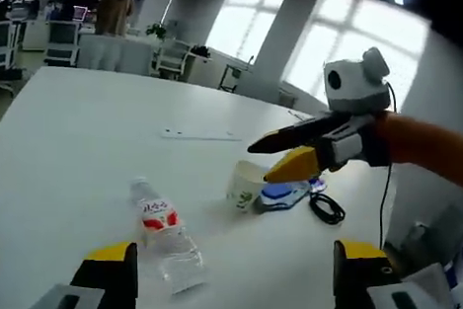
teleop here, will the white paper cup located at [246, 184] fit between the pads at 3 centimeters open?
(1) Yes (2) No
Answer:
2
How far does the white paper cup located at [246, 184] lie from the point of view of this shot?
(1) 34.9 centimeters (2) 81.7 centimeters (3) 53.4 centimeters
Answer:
1
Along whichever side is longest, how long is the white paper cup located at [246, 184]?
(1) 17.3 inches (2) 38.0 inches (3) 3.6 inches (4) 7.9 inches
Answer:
3
